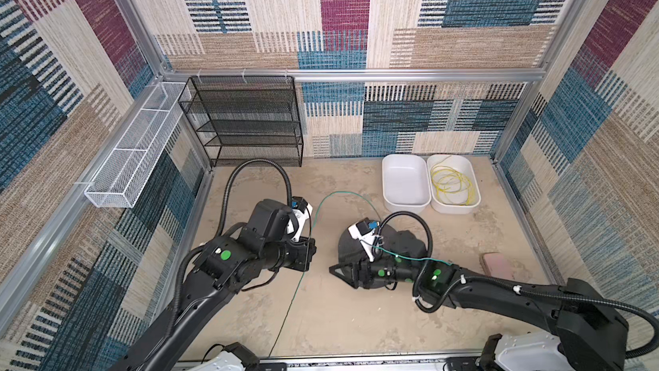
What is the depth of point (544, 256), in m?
1.012
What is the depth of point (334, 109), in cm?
111.2
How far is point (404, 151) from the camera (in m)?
1.282
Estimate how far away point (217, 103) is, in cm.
106.9
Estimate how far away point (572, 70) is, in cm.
87.7
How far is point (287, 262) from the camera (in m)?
0.586
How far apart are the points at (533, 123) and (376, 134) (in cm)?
55.2
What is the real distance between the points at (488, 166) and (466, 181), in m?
0.182
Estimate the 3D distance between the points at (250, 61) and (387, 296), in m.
0.827
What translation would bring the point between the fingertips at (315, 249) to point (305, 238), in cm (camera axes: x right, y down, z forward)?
-1.1, -4.1, -9.3
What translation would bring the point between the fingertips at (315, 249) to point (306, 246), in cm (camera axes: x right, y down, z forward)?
-0.8, -2.7, -10.5
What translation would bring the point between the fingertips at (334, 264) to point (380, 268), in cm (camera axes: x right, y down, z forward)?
10.4, -1.0, -7.2
